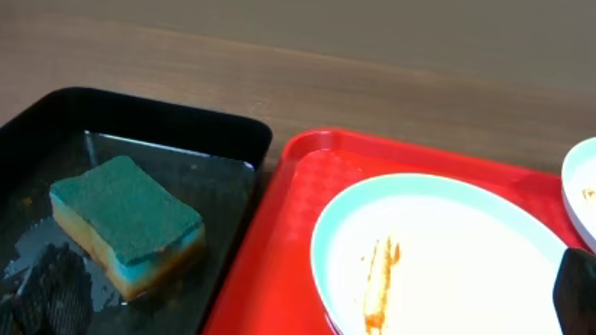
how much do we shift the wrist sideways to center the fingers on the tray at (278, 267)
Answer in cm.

For the fingers to line up with the tray at (278, 267), the hand should shift 2.9 centimetres to the left.

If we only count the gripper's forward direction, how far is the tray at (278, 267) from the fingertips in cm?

Looking down the gripper's axis, the fingertips are behind the tray at (278, 267) by 15.7 centimetres.

